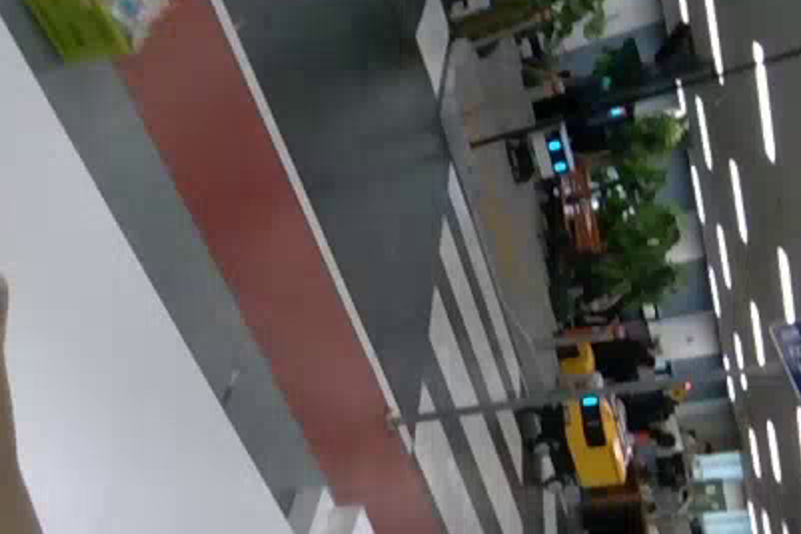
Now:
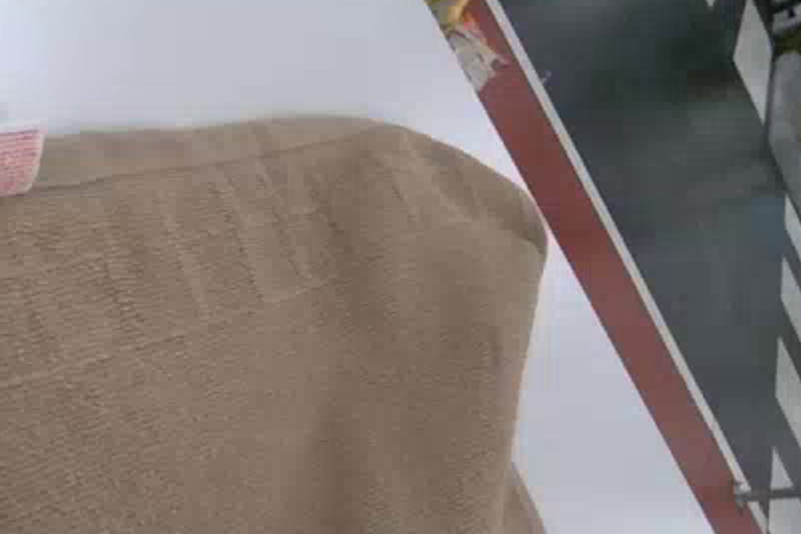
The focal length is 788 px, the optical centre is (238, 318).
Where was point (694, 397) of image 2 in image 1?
[358, 335]
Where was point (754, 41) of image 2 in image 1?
[434, 24]
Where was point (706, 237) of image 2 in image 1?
[380, 193]
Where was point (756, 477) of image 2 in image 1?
[406, 403]
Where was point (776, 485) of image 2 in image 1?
[422, 410]
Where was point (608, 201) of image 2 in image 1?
[292, 151]
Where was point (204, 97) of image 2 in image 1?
out of view
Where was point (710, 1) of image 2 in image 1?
out of view
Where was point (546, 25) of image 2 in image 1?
out of view
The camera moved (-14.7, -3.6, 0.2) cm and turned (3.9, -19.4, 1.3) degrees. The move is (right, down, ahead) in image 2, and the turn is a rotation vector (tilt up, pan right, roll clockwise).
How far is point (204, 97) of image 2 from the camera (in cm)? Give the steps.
Same point in image 1: out of view, so can't triangulate
Depth ≈ 30.7 cm
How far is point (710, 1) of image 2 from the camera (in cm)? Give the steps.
Same point in image 1: out of view, so can't triangulate
Depth ≈ 547.9 cm
